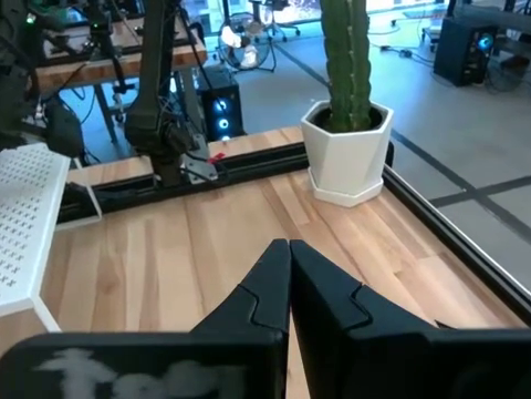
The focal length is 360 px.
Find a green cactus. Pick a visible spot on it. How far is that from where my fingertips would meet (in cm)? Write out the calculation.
Where the fingertips would meet: at (295, 258), depth ≈ 10.9 cm
Green cactus: at (345, 20), depth ≈ 47.2 cm
Ahead = object depth - fingertip depth = 47.2 - 10.9 = 36.3 cm
Right of the fingertips ≈ 10.1 cm
Down from the fingertips ≈ -25.1 cm
Distance = sqrt(ahead^2 + right^2 + down^2) = sqrt(36.3^2 + 10.1^2 + (-25.1)^2) = 45.3 cm
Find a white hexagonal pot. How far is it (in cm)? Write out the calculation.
Location: (345, 154)
Edge pixels: (306, 152), (385, 156)
Size in pixels = sqrt((385 - 306)^2 + (156 - 152)^2) = 79 px
Actual size ≈ 12.3 cm
Depth = focal length * actual size / size in pixels = 360 * 12.3 / 79 = 56.1 cm
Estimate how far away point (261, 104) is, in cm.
310.7
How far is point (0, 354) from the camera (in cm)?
42.5
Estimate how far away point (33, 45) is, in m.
0.369
